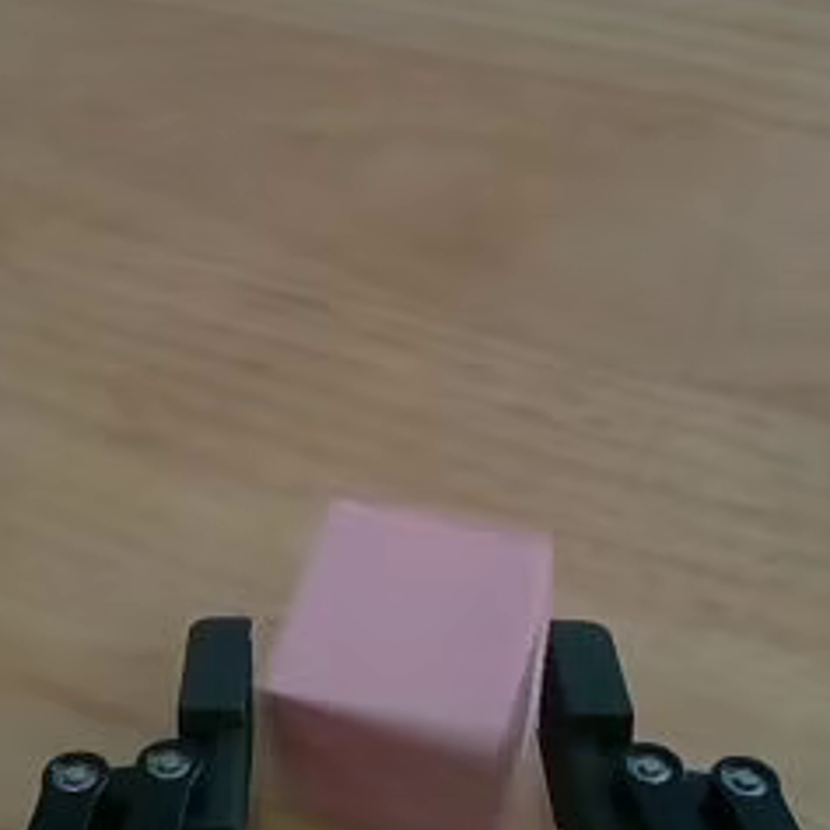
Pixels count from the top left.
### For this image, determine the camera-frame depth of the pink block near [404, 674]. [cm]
16.5 centimetres

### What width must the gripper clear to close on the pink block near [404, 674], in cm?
3.1 centimetres

